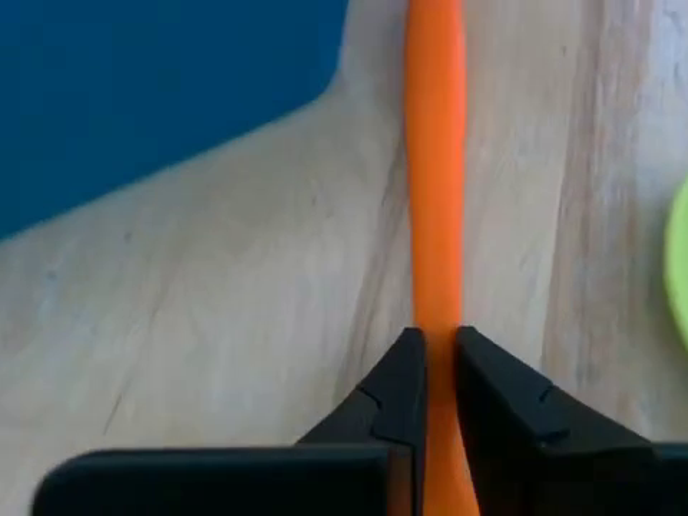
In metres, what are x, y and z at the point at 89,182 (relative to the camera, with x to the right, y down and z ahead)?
(-0.054, -0.016, 0.104)

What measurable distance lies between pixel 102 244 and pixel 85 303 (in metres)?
0.013

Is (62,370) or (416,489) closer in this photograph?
(416,489)

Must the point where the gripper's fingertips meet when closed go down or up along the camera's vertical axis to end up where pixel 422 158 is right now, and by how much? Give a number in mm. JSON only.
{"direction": "up", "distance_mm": 44}

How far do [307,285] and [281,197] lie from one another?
0.023 metres

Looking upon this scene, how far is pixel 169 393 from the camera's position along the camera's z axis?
0.310 feet

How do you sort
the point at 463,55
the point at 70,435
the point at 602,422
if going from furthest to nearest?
1. the point at 463,55
2. the point at 70,435
3. the point at 602,422

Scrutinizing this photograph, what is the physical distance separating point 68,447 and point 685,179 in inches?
6.09

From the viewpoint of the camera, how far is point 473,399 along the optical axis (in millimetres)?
83

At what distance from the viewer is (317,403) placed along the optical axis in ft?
0.308

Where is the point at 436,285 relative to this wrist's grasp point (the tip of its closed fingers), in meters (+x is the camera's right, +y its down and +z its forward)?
(0.000, -0.014, -0.005)

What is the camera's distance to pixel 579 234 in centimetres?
11.0

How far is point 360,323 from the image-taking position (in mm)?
103

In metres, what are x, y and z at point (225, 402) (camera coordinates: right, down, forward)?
(-0.023, 0.028, 0.094)

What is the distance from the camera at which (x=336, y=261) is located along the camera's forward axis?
0.107 meters

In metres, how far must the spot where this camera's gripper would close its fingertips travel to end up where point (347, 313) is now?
0.022

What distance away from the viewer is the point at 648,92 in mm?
121

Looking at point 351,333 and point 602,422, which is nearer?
point 602,422

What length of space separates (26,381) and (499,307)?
0.322 feet

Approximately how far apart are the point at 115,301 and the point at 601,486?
9.3 centimetres

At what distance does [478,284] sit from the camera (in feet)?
0.343

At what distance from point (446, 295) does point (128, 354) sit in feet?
0.219

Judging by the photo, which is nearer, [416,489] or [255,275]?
[416,489]

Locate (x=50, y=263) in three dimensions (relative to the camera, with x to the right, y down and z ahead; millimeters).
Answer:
(-61, 1, 102)

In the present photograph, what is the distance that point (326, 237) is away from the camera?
10.9 cm

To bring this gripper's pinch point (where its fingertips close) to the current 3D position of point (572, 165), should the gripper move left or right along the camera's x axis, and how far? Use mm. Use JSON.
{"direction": "right", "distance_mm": 38}

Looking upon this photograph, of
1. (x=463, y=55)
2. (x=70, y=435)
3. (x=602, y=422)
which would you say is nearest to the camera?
(x=602, y=422)
